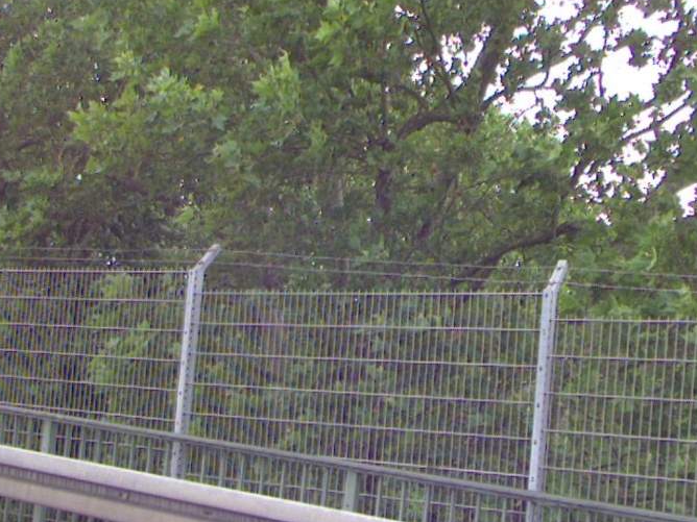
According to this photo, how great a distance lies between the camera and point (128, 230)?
18.7 meters

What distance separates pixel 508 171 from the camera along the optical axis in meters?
7.22

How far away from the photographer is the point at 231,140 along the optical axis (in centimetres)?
748

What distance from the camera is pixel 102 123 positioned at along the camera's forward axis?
8.32 meters

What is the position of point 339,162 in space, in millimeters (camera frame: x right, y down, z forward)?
(-77, -696, 7814)

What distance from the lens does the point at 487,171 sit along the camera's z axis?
23.4 ft

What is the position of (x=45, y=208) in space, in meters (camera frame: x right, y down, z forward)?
(-3.31, -0.54, 11.23)

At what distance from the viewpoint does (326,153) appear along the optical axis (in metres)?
7.59

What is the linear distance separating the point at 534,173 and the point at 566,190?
0.87 meters

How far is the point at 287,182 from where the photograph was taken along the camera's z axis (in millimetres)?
8086

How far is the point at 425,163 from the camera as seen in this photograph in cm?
730

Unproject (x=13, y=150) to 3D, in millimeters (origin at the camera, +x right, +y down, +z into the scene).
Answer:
(-3885, -1222, 11995)

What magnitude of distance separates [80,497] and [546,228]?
4.69 meters

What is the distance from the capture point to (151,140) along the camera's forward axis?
9.26 m

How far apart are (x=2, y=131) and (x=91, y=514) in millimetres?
7409
